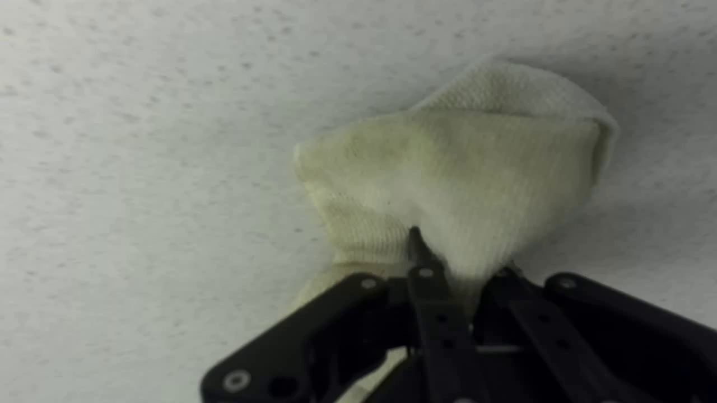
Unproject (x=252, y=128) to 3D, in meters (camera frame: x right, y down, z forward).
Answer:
(-0.047, -0.032, 0.178)

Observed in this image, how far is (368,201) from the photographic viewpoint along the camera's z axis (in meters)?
0.162

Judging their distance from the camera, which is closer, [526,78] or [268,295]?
[526,78]

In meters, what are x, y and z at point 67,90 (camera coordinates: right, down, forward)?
(-0.119, -0.046, 0.168)

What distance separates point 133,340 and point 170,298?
4.2 centimetres

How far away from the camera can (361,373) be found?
0.117 meters

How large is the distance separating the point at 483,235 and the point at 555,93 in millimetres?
64

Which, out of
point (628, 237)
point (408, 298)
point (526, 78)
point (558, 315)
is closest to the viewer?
point (558, 315)

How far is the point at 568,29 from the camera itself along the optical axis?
0.163 metres

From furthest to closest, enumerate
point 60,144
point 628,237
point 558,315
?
point 628,237, point 60,144, point 558,315

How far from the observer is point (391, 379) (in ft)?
0.290

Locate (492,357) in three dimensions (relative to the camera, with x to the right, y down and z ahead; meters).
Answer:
(0.030, 0.035, 0.094)

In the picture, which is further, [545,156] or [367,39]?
[367,39]

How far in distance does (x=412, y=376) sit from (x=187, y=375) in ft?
0.717

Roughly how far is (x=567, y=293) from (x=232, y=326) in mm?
185

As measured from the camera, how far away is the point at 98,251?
0.208 meters

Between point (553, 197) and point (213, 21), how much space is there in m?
0.138

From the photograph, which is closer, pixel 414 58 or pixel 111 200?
pixel 414 58

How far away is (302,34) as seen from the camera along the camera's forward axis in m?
0.160

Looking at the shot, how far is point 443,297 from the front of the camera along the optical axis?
0.112 m

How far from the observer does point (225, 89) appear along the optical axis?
169 millimetres

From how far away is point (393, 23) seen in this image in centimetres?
16.0

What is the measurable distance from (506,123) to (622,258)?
13.6 centimetres
